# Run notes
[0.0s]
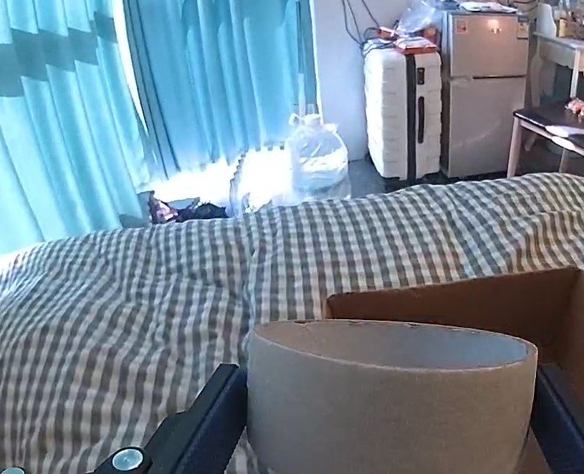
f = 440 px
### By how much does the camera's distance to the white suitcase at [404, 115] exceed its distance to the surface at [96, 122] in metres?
0.239 m.

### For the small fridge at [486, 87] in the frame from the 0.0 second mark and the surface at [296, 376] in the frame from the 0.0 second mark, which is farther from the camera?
The small fridge at [486, 87] in the frame from the 0.0 second mark.

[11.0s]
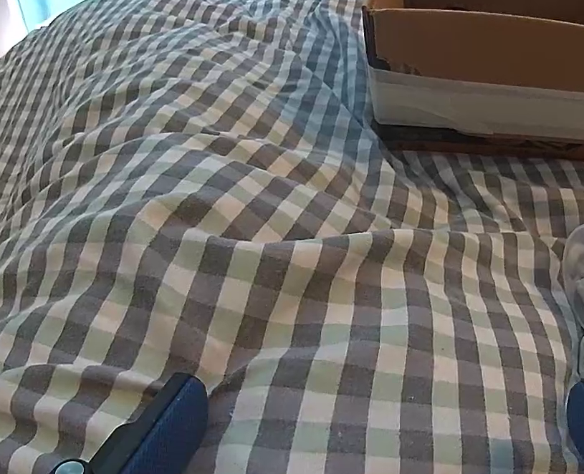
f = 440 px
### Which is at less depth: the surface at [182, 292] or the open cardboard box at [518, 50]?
The surface at [182, 292].

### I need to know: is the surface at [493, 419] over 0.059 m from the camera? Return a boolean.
True

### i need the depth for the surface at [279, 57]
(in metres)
0.346 m.

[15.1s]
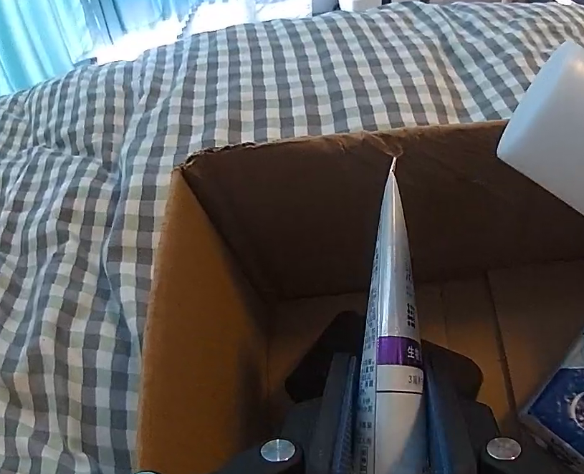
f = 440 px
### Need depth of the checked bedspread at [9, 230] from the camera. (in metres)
0.279 m.

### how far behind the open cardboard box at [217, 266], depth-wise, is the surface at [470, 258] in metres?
0.034 m.

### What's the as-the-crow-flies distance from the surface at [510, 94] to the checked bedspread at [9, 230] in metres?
0.381 m.

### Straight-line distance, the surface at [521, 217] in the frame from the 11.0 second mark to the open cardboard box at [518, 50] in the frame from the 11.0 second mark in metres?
0.100 m.

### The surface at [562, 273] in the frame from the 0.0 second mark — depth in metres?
0.309 m.

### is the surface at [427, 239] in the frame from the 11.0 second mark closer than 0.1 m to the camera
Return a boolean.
False

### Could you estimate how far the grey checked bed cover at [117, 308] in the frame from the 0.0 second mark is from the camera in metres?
0.495 m.

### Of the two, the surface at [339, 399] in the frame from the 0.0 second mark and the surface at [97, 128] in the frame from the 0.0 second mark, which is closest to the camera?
The surface at [339, 399] in the frame from the 0.0 second mark.

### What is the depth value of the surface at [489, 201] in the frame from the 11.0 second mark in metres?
0.241 m.

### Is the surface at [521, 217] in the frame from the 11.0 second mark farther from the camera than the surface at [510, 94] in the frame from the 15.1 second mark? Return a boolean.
False

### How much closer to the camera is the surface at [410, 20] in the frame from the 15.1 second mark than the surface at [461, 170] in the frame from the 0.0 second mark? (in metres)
1.613 m.

